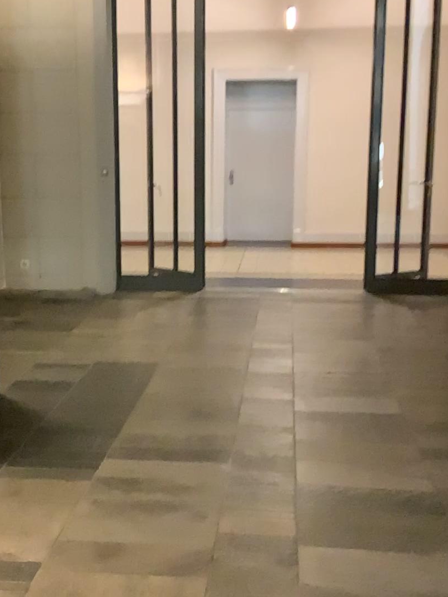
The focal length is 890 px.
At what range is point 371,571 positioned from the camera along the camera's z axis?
3.07 metres

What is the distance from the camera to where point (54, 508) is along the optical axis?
3584 mm

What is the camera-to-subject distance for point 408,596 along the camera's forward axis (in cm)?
291

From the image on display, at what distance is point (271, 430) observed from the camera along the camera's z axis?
4.53 meters

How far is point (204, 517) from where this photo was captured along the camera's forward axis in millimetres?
3508

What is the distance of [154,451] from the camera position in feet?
13.9

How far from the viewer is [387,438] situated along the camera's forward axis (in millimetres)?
4402
